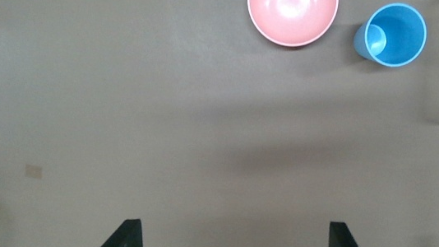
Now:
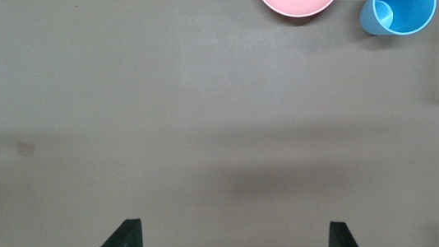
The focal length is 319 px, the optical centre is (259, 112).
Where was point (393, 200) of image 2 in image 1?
[386, 215]
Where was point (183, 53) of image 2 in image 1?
[183, 78]
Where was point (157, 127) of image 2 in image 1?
[159, 149]
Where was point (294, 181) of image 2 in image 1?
[292, 198]
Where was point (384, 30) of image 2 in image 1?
[377, 59]
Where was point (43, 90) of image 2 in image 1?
[48, 115]
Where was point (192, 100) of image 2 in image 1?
[192, 123]
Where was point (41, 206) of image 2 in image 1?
[50, 224]
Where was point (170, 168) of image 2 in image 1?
[173, 187]
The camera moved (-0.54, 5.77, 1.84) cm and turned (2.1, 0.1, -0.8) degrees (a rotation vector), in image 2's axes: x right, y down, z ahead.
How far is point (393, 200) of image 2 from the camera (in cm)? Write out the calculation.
Match in image 1: (386, 215)
Lens distortion: small
Without the rotation = (386, 215) rotated by (-2.1, -0.1, 0.8) degrees = (385, 230)
Disparity in y = 230 - 200 = 30 px
Pixels from centre = 230 - 112 = 118 px
Depth = (focal length * move down - pixels from centre * move ahead) / disparity = (319 * 5.77 - 118 * 1.84) / 30 = (1840.63 - 217.12) / 30 = 1623.51 / 30 = 54.1 cm
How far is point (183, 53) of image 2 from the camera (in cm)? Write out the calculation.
Match in image 1: (183, 78)
Lens distortion: small
Without the rotation = (183, 78) rotated by (-2.1, -0.1, 0.8) degrees = (183, 89)
Disparity in y = 89 - 53 = 36 px
Pixels from centre = 89 - 112 = -23 px
Depth = (focal length * move down - pixels from centre * move ahead) / disparity = (319 * 5.77 - (-23) * 1.84) / 36 = (1840.63 - (-42.32)) / 36 = 1882.95 / 36 = 52.3 cm
